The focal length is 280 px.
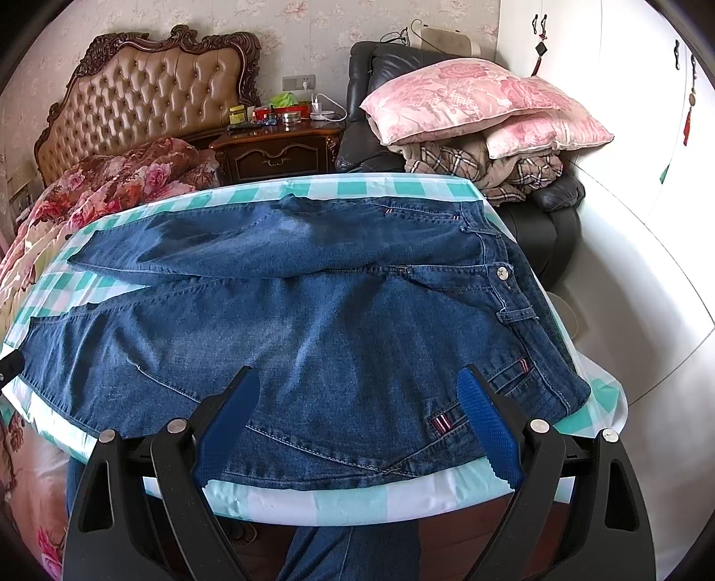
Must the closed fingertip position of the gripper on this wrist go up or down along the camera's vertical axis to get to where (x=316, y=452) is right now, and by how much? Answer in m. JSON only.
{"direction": "down", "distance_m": 0.088}

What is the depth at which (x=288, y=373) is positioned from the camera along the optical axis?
0.246 metres

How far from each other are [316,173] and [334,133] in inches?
7.81

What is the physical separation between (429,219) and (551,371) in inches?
11.05

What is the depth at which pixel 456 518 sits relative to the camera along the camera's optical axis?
16.4 centimetres

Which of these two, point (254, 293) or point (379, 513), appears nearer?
point (379, 513)

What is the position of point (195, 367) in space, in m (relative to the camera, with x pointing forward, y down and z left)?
(0.248, 0.074, 0.174)

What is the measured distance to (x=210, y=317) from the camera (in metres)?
0.293

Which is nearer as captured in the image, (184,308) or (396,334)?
(396,334)

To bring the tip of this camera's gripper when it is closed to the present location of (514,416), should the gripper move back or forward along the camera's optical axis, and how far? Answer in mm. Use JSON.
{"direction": "back", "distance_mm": 57}

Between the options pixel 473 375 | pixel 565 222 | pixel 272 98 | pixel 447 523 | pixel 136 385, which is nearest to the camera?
pixel 473 375

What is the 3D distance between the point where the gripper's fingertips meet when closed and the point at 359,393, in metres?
0.110

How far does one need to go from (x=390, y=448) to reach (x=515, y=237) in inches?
30.92

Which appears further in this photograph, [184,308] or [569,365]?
[184,308]

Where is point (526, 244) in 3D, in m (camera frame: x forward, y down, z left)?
(0.762, -0.171, -0.540)

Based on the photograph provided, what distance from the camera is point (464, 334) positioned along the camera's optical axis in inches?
10.35

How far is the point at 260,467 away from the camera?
18.3cm

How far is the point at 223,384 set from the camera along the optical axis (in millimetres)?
237

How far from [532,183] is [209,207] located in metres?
0.922

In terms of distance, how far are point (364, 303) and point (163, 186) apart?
113.4 centimetres

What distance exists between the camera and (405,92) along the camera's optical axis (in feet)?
2.145

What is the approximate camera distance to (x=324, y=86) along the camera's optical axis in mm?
1151

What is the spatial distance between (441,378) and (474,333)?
6.3 centimetres

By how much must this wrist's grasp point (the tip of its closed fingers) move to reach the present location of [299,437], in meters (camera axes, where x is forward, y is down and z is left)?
(0.074, 0.079, 0.050)

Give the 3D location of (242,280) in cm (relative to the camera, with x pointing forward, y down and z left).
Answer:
(33.2, -2.1, 14.9)

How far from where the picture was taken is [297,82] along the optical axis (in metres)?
1.117

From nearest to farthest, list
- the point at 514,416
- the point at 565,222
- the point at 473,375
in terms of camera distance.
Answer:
1. the point at 514,416
2. the point at 473,375
3. the point at 565,222
